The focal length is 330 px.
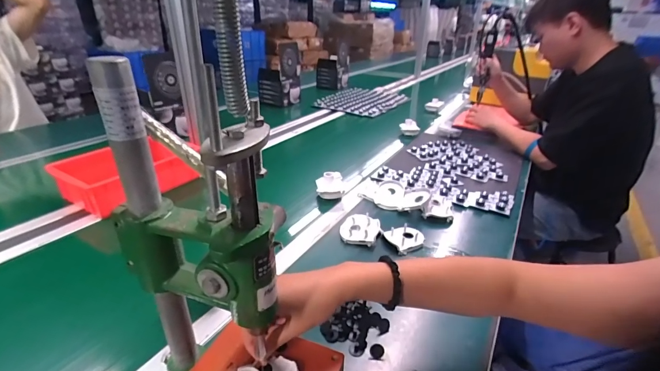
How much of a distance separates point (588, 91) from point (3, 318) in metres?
1.432

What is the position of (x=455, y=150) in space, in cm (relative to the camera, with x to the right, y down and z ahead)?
(41.2, -11.6, 109.5)

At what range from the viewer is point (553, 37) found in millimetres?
1006

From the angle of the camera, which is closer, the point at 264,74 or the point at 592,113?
the point at 592,113

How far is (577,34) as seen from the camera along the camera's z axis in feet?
3.311

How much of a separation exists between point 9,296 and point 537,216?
4.406 feet

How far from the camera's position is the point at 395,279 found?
374 mm

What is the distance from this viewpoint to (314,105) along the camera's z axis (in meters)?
1.623

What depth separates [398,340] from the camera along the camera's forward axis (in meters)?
0.480

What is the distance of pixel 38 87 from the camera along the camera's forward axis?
2.034 meters

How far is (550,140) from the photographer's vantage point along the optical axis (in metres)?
1.010

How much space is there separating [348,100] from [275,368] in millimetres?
1479

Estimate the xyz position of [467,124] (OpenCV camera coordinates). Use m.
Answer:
(0.512, -0.227, 1.239)

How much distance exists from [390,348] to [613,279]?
27.7 centimetres

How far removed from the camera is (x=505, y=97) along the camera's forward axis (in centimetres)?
128.3

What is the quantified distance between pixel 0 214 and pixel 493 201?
72.86 inches

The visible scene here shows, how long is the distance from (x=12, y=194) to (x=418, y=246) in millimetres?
1606

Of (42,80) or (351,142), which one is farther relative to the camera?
(42,80)

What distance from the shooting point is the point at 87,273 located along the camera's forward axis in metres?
0.693

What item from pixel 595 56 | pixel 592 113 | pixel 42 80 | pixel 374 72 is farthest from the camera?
pixel 374 72

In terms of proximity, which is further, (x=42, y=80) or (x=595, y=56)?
(x=42, y=80)

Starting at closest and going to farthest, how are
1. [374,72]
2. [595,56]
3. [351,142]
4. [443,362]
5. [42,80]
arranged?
[443,362]
[595,56]
[351,142]
[42,80]
[374,72]

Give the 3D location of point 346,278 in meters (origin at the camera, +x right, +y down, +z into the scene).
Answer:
(0.019, 0.104, 0.372)
